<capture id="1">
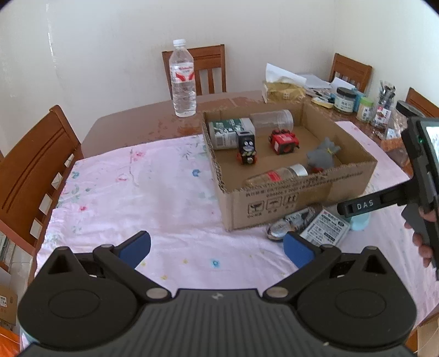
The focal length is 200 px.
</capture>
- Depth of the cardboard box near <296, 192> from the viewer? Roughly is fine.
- Maybe 24 cm.
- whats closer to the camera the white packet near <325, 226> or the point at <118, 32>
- The white packet near <325, 226> is in front.
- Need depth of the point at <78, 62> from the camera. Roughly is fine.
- Depth: 89 cm.
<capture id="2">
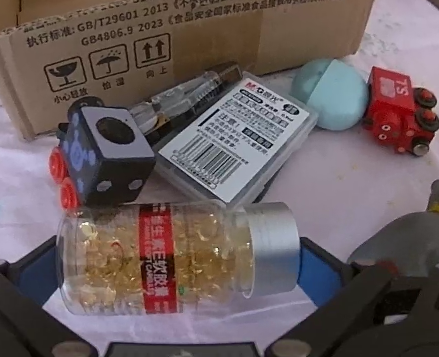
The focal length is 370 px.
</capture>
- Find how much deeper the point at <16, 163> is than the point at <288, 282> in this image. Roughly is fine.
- My estimate is 6 cm.
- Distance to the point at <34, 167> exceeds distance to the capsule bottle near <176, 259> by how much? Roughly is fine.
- The point at <34, 167> sits 7 cm further back.
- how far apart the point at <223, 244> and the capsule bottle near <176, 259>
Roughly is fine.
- Looks like 2 cm.
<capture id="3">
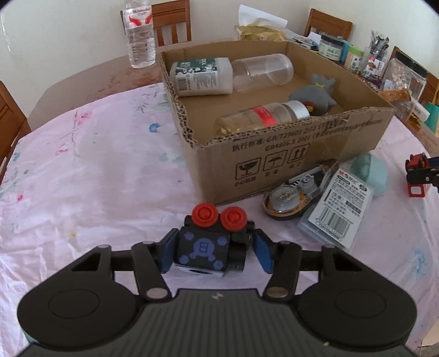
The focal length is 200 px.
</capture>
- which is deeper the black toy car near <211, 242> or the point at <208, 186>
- the point at <208, 186>
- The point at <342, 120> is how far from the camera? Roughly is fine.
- 14 cm from the camera.
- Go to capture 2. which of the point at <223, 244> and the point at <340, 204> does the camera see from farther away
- The more distant is the point at <340, 204>.
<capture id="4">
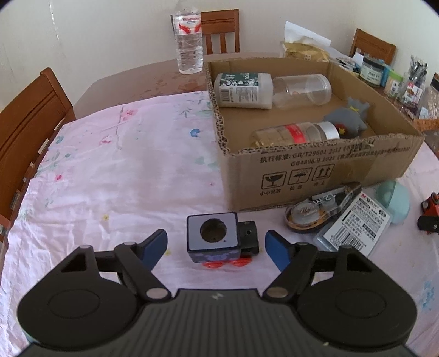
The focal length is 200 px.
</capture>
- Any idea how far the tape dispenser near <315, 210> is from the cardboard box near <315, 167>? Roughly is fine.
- Roughly 4 cm.
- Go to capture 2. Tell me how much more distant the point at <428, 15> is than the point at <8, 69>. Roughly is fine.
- By about 18 cm.
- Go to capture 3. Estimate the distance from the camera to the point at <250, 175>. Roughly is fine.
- Somewhere near 16 cm.
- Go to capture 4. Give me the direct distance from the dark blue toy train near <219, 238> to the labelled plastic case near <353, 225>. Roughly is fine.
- Roughly 12 cm.
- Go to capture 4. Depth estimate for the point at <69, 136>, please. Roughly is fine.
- Approximately 30 cm.
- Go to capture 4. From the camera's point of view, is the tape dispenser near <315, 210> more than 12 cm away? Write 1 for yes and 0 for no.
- 1
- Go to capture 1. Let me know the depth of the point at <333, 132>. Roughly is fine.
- The depth is 34 cm.
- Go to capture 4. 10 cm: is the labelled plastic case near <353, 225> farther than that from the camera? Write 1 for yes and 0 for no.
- 1
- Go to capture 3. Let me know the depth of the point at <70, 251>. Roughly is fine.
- Around 14 cm.
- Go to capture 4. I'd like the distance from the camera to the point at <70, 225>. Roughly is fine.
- Roughly 19 cm from the viewpoint.
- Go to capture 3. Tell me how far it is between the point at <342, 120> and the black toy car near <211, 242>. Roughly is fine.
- Close to 14 cm.
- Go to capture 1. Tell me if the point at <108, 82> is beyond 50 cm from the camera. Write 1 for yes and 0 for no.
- 1
